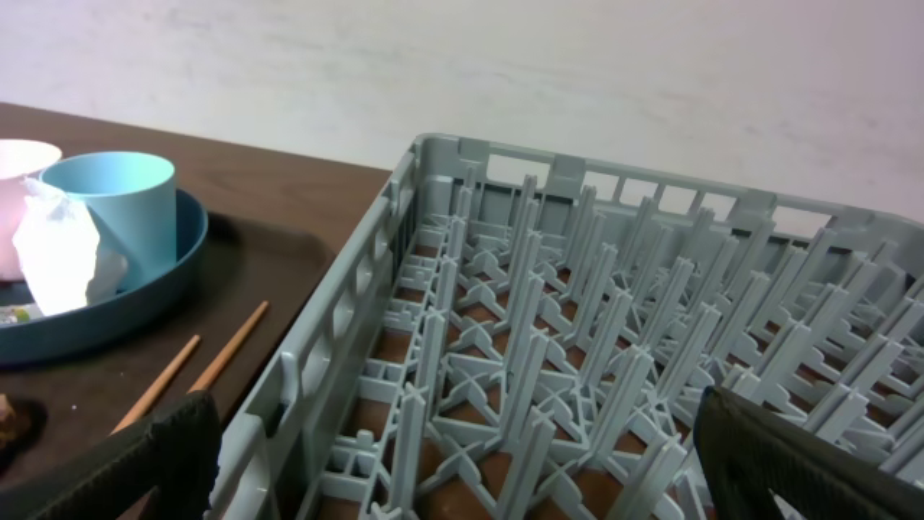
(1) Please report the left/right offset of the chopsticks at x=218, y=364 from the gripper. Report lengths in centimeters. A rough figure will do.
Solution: Roughly 15 cm left for the chopsticks at x=218, y=364.
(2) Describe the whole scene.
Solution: A grey plastic rack with rows of upright pegs fills the right side of a brown table against a pale wall. To its left is a dark tray with wooden chopsticks and a round blue dish holding a pink cup, a light blue cup and crumpled white paper. Two black gripper fingers reach in from the bottom of the view.
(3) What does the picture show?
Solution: It shows an empty grey plastic dish rack on a brown table, beside a dark tray holding cups, a round dish and chopsticks.
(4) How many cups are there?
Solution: There are two cups.
